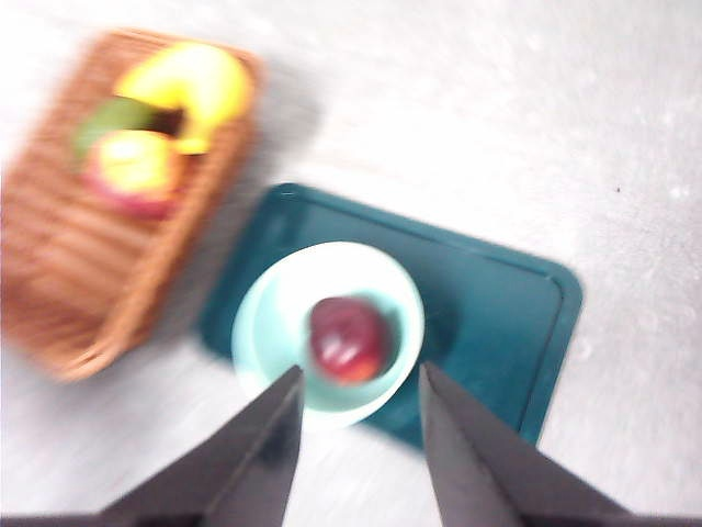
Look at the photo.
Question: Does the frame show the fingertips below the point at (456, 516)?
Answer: no

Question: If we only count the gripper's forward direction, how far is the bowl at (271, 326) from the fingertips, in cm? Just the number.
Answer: 19.8

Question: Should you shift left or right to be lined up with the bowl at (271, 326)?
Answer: left

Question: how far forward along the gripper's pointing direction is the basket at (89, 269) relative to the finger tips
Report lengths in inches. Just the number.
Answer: 11.8

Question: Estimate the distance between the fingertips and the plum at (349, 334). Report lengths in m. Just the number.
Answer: 0.189

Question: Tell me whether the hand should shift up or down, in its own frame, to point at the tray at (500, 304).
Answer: down

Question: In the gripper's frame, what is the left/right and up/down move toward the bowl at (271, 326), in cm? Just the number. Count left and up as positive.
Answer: [6.1, -9.3]

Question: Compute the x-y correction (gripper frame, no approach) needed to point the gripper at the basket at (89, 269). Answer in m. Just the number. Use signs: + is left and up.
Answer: [0.236, -0.091]

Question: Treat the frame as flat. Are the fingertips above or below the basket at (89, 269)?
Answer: below

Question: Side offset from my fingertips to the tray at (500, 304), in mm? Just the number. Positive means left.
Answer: -101

